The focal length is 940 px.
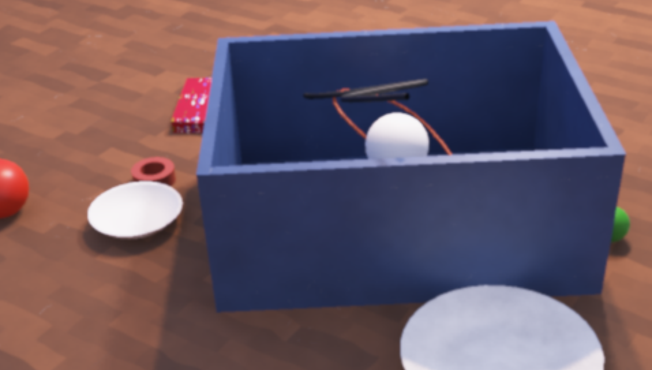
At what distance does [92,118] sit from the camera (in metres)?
1.328

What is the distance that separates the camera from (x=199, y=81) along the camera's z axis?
136.8cm

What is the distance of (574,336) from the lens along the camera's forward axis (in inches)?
35.24

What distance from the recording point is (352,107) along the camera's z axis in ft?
3.825

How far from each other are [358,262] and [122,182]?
1.281 ft

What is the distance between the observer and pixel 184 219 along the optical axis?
1.111 metres

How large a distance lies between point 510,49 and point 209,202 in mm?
445

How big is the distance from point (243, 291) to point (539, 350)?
30.0 centimetres

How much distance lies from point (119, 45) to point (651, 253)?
905 millimetres

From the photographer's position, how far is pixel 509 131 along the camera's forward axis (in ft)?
3.907

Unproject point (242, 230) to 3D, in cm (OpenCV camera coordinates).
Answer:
(-8.2, 4.4, 91.1)

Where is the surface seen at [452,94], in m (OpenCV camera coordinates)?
(0.155, -0.111, 1.160)

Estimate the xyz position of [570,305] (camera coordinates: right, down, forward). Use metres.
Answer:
(0.251, 0.123, 0.955)

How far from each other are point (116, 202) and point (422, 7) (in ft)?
2.314

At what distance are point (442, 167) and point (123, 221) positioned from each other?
421mm

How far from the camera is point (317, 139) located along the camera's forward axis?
1.190 m

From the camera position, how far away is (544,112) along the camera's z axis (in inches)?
44.69

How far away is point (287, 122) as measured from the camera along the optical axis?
117.5cm
